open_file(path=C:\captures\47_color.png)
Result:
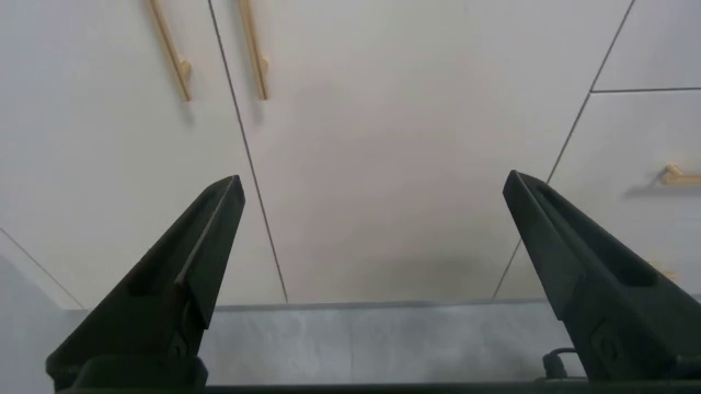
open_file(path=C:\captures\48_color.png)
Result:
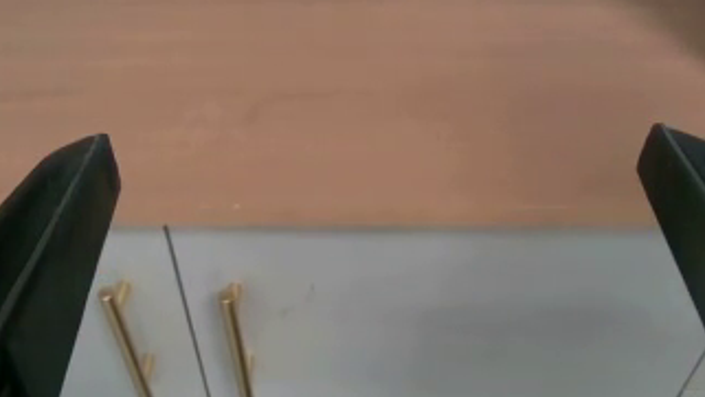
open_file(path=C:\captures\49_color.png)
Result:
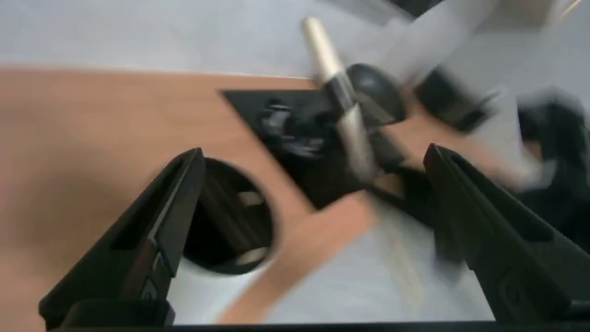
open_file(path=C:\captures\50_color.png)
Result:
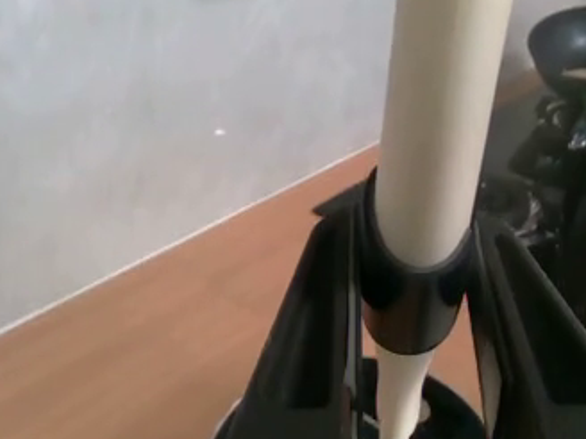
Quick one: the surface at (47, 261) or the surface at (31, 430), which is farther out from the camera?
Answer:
The surface at (47, 261).
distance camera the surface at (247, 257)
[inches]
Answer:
29.5 inches.
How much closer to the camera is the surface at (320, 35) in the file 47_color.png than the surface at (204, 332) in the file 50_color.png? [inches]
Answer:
11.4 inches.
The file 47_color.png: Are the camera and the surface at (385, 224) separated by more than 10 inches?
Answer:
Yes.
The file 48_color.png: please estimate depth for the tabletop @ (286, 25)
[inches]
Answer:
22.0 inches.
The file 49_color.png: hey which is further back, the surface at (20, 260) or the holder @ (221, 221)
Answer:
The surface at (20, 260).
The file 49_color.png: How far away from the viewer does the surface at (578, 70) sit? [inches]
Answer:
55.6 inches.
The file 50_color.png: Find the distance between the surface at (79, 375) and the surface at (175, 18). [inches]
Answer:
15.7 inches.
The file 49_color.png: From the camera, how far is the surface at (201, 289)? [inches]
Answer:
9.9 inches.
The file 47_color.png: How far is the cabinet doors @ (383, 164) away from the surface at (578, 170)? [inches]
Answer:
10.3 inches.
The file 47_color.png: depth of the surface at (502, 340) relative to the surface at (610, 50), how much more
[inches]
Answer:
15.2 inches.
